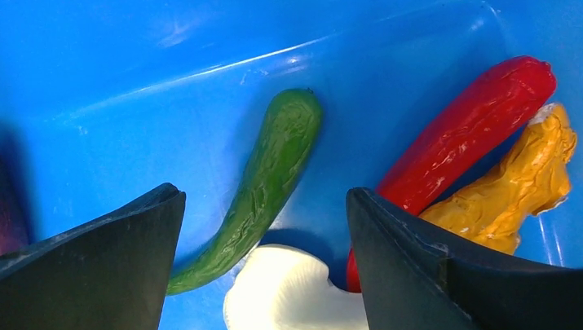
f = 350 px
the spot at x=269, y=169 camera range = 6.5 in
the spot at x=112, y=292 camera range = 3.3 in
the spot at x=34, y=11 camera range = 4.3 in
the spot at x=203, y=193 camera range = 8.0 in
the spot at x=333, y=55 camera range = 7.2 in
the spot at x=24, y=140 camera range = 8.4 in
